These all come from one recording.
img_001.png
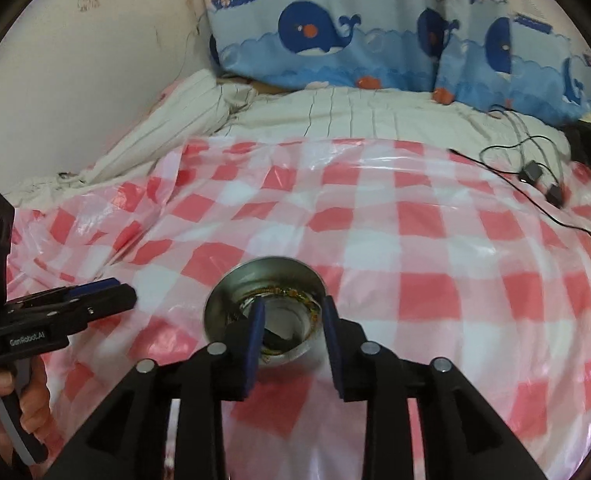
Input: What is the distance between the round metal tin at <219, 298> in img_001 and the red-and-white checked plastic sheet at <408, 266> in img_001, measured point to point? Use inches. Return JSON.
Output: {"estimate_in": 7.0}
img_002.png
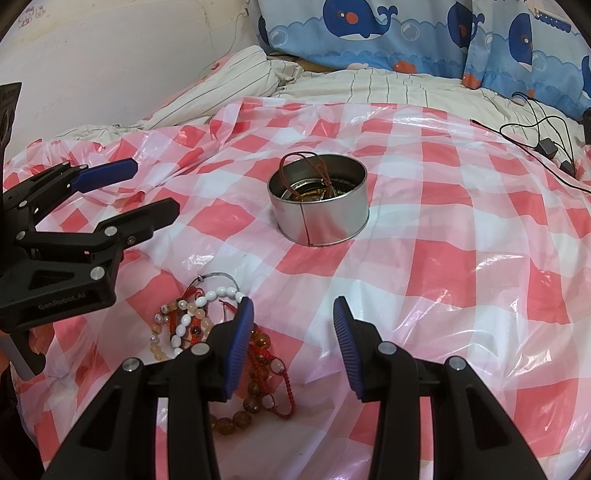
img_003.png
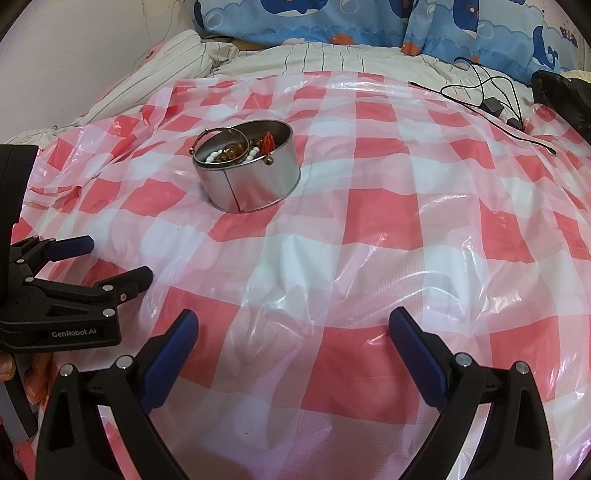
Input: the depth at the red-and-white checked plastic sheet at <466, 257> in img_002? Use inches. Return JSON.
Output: {"estimate_in": 6.0}
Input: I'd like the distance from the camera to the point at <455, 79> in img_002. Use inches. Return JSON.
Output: {"estimate_in": 22.4}
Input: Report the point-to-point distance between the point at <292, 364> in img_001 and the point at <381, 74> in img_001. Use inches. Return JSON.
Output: {"estimate_in": 35.6}
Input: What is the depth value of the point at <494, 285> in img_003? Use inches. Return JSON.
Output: {"estimate_in": 4.6}
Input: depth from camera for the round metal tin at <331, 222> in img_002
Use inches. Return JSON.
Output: {"estimate_in": 8.0}
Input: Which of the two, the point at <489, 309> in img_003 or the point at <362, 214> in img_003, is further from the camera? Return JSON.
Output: {"estimate": "point at <362, 214> in img_003"}
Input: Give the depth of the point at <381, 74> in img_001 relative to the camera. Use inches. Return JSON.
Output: {"estimate_in": 26.2}
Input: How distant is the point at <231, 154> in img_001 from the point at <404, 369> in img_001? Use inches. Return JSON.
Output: {"estimate_in": 18.6}
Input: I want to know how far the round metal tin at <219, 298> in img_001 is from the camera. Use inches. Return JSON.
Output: {"estimate_in": 7.5}
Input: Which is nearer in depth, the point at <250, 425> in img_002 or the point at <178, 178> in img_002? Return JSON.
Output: {"estimate": "point at <250, 425> in img_002"}
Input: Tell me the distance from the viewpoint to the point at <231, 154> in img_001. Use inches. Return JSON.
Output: {"estimate_in": 17.7}
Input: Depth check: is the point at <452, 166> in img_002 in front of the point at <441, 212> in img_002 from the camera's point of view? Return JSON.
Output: {"estimate": false}
